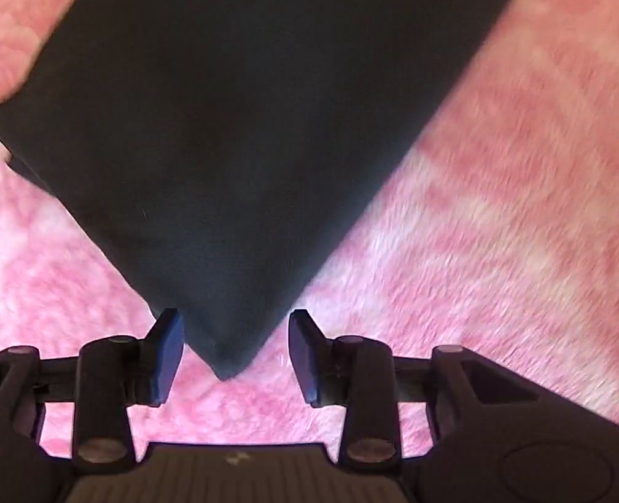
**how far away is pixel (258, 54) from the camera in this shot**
27.1 cm

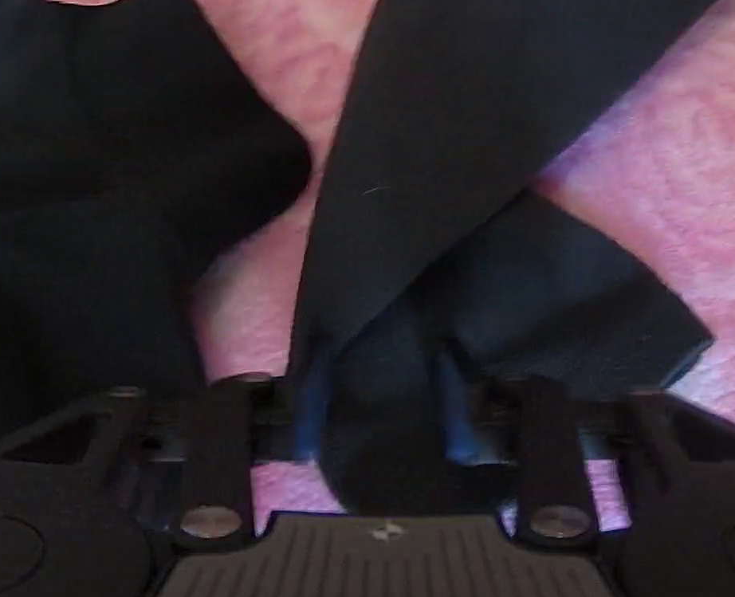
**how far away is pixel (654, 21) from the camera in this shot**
17.1 cm

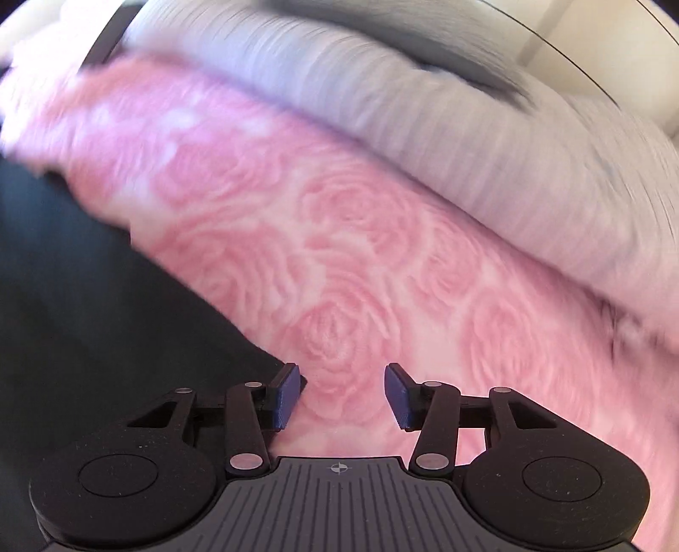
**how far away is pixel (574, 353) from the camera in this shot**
32.0 cm

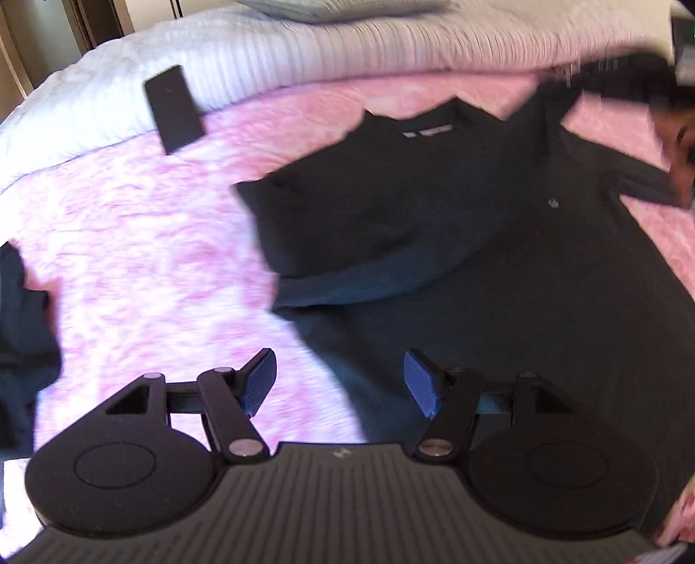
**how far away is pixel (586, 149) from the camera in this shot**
38.1 cm

